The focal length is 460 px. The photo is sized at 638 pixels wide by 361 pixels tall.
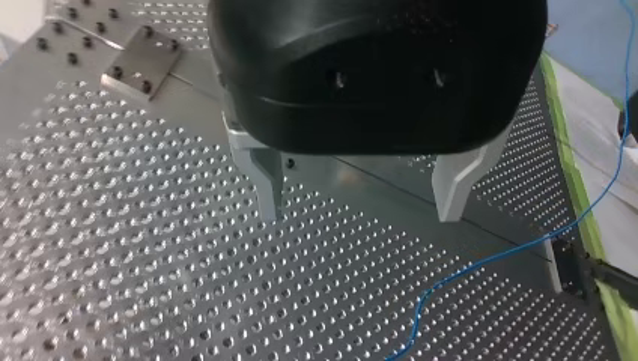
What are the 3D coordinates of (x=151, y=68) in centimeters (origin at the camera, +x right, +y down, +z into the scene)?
(-18.4, -13.5, 49.0)

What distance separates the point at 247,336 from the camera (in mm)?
384

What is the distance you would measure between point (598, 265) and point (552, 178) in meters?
0.168

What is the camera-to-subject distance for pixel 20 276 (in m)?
0.328

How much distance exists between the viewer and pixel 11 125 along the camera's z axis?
0.386 metres

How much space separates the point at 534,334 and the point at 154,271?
44.8 cm

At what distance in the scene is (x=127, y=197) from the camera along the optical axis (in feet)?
1.315

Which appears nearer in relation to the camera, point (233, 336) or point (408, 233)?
point (233, 336)

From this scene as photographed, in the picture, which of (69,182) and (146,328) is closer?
(146,328)

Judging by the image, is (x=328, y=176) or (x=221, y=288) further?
(x=328, y=176)

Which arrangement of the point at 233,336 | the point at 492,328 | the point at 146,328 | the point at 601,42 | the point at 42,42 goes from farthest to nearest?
the point at 601,42
the point at 492,328
the point at 42,42
the point at 233,336
the point at 146,328

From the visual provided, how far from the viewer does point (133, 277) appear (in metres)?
0.366

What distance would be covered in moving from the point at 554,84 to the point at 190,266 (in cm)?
97.2

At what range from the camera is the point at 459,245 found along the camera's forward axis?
1.911ft

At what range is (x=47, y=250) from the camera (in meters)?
0.346

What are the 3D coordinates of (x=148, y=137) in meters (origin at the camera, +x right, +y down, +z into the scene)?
(-0.171, -0.056, 0.445)

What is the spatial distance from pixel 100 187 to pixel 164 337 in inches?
5.58

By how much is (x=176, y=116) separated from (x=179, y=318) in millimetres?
215

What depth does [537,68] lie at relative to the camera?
3.496ft

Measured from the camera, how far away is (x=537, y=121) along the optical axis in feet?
2.966

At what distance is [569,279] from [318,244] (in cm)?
40.2

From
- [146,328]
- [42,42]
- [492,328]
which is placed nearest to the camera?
[146,328]

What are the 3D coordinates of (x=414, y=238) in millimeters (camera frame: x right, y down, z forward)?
(109, 53, 550)
